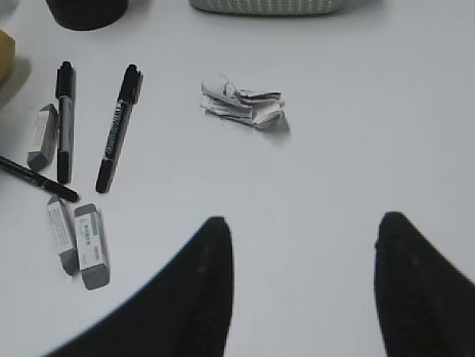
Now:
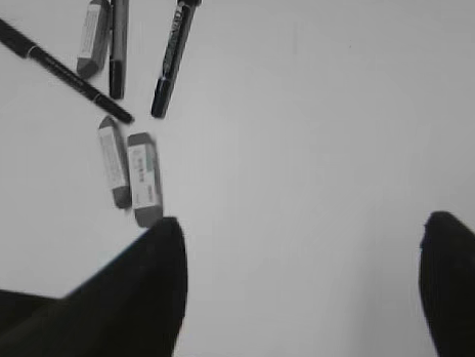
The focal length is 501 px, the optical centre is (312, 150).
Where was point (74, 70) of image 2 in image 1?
[24, 164]
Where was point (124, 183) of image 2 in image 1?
[71, 247]
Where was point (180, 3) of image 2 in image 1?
[119, 101]
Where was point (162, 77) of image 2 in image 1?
[105, 158]
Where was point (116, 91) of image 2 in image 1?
[63, 177]
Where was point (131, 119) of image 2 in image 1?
[77, 197]
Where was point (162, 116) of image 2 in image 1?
[106, 190]
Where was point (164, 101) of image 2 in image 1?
[108, 176]
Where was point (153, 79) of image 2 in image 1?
[97, 163]
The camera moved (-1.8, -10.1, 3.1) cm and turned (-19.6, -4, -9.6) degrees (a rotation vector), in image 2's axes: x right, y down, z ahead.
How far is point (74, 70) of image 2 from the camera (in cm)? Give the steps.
In image 1: (24, 164)
Lens distortion: small
Without the rotation = (24, 164) rotated by (19.6, 4, 9.6) degrees = (68, -57)
Disparity in y = -57 - 70 = -127 px
Pixels from centre = -57 - 150 = -207 px
Depth = (focal length * move down - pixels from centre * move ahead) / disparity = (501 * (-10.1) - (-207) * 3.1) / (-127) = (-5060.1 - (-641.7)) / (-127) = -4418.4 / (-127) = 34.8 cm
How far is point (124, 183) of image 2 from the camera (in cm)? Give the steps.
In image 1: (71, 247)
Lens distortion: small
Without the rotation = (71, 247) rotated by (19.6, 4, 9.6) degrees = (113, 36)
Disparity in y = 36 - 183 = -147 px
Pixels from centre = 36 - 150 = -114 px
Depth = (focal length * move down - pixels from centre * move ahead) / disparity = (501 * (-10.1) - (-114) * 3.1) / (-147) = (-5060.1 - (-353.4)) / (-147) = -4706.7 / (-147) = 32.0 cm
